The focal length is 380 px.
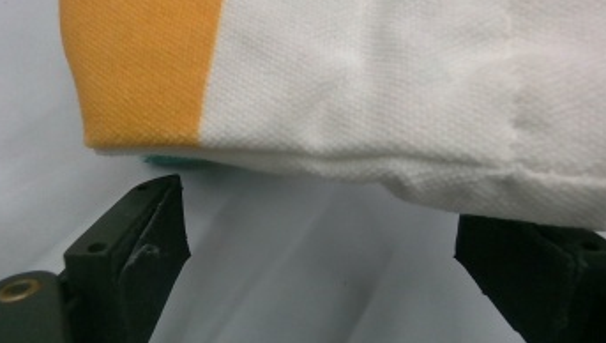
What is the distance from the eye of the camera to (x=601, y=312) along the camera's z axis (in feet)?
0.211

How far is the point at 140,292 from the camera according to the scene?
0.222 feet

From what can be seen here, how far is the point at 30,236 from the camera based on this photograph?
10.6cm

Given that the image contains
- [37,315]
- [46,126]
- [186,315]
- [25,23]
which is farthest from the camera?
[25,23]

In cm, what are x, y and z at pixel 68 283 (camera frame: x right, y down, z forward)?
(-3.8, 1.8, 6.0)

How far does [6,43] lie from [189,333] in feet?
0.434

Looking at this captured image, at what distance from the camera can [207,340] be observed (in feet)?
0.334

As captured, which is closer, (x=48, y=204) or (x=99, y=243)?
(x=99, y=243)

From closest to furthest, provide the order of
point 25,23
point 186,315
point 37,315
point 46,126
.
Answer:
point 37,315 < point 186,315 < point 46,126 < point 25,23

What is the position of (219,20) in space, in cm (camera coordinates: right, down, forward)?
(-1.4, -2.6, 6.5)

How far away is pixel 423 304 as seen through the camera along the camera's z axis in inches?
4.75

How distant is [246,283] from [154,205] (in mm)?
46

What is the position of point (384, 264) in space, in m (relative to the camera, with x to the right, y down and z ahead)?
(0.026, 0.030, 0.125)

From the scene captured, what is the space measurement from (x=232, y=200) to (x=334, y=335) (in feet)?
0.171

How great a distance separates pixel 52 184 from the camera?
115 mm

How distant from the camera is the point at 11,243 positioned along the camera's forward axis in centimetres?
10.4

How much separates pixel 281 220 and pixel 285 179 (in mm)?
16

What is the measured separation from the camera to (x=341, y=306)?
11.5cm

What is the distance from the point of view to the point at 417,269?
0.127 metres

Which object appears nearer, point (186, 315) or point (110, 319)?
point (110, 319)

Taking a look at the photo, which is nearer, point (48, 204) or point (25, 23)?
point (48, 204)
